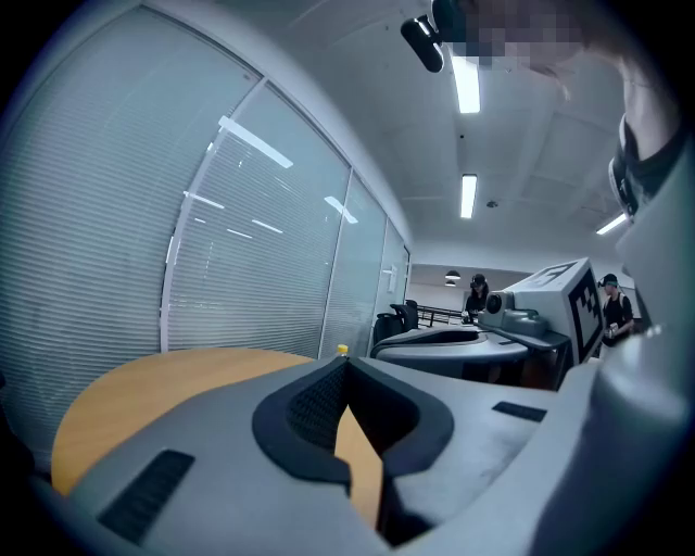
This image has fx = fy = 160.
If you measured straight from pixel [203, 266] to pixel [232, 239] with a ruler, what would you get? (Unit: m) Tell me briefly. Straight-line distance, pixel [203, 266] to pixel [232, 239]: 0.200 m.
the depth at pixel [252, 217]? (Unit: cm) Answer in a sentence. Looking through the camera, pixel [252, 217] is about 80.4 cm away.
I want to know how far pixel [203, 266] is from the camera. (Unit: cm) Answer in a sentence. The range from the camera to pixel [203, 266] is 62.2 cm.
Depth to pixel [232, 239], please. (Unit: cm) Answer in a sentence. Pixel [232, 239] sits 73.1 cm from the camera.
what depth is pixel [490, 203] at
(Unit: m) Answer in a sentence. In this image, the depth of pixel [490, 203] is roughly 2.394 m.
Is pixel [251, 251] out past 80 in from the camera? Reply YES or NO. NO.
